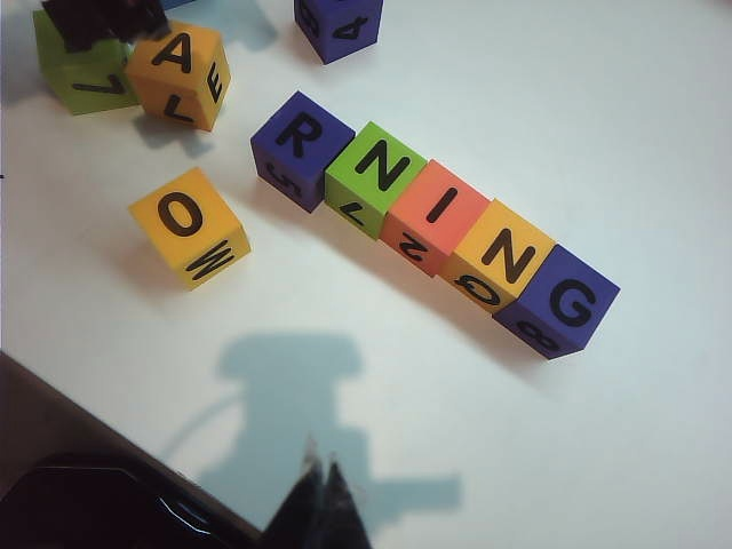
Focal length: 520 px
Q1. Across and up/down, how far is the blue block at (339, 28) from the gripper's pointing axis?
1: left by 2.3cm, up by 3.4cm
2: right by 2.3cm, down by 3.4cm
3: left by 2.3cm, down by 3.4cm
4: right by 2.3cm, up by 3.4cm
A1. 1

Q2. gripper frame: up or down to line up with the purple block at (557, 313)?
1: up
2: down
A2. 2

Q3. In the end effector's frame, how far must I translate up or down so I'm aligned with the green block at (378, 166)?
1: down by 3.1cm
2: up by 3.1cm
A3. 1

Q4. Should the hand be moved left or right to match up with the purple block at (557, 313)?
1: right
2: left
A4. 1

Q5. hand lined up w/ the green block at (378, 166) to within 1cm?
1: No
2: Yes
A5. 1

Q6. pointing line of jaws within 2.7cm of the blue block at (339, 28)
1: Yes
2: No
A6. 2

